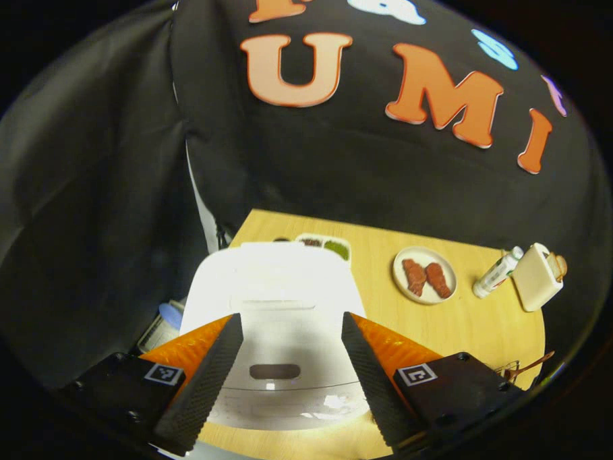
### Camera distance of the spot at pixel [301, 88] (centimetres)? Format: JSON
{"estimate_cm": 50.4}

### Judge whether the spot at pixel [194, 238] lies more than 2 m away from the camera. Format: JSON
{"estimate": false}

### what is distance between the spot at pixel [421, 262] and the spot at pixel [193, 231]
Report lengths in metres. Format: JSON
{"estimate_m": 0.959}

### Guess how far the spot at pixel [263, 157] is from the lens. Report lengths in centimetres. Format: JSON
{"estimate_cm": 71.6}

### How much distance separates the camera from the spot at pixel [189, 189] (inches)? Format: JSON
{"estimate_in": 33.1}

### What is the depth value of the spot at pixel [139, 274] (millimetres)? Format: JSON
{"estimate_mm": 600}

